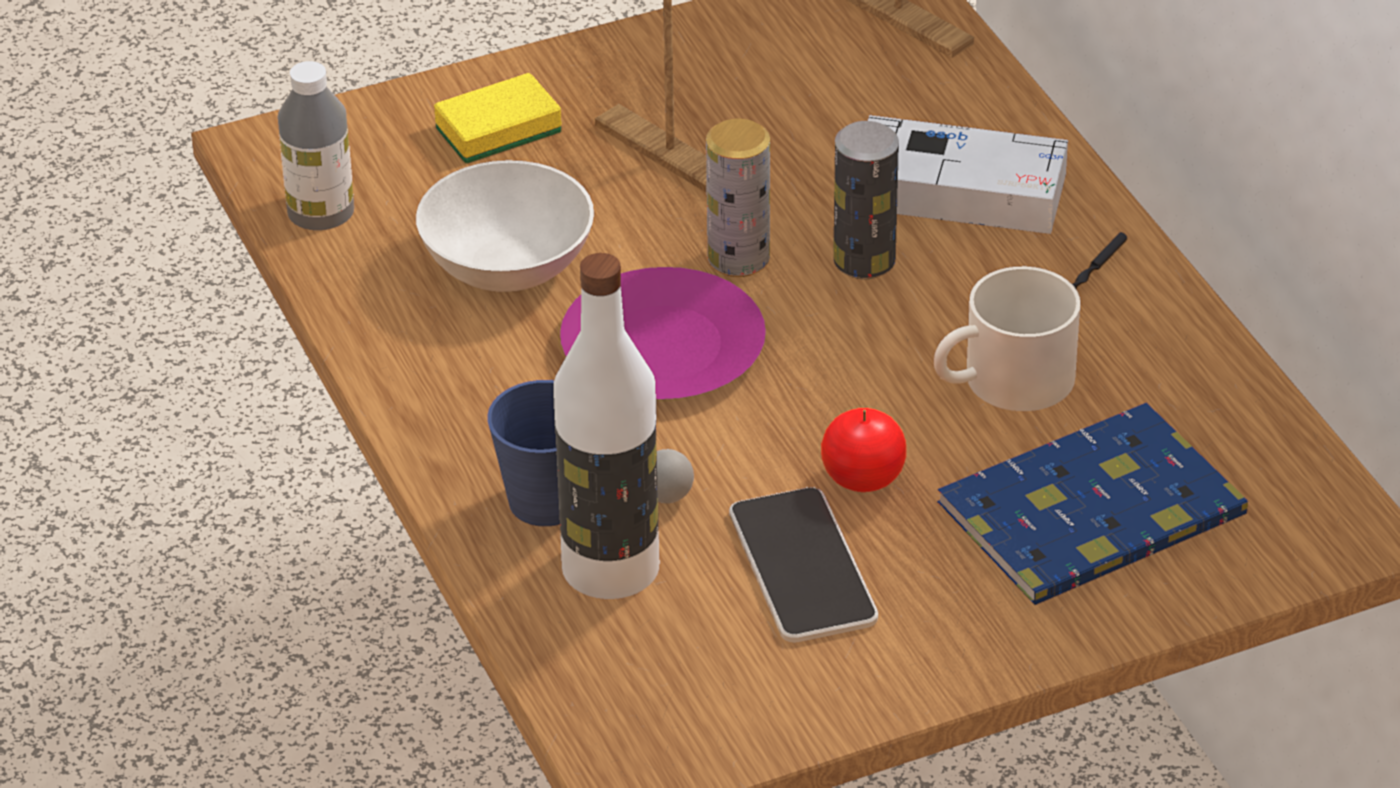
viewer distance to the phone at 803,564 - 3.09 m
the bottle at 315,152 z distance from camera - 3.37 m
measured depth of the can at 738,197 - 3.31 m
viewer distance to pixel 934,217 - 3.42 m
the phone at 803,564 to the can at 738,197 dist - 0.37 m
